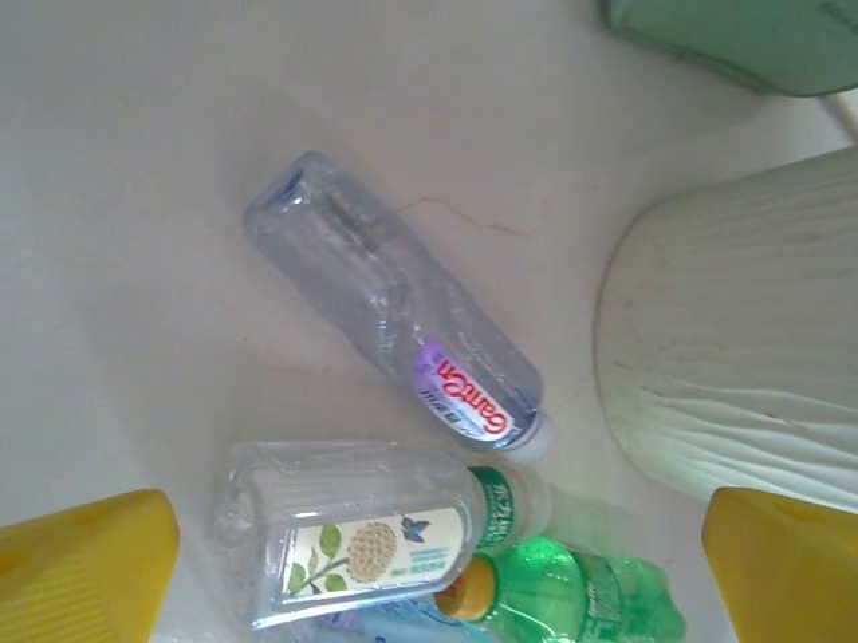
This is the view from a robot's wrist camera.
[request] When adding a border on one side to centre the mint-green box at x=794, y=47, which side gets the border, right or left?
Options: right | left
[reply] right
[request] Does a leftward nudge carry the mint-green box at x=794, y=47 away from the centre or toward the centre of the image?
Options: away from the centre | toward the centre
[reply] toward the centre
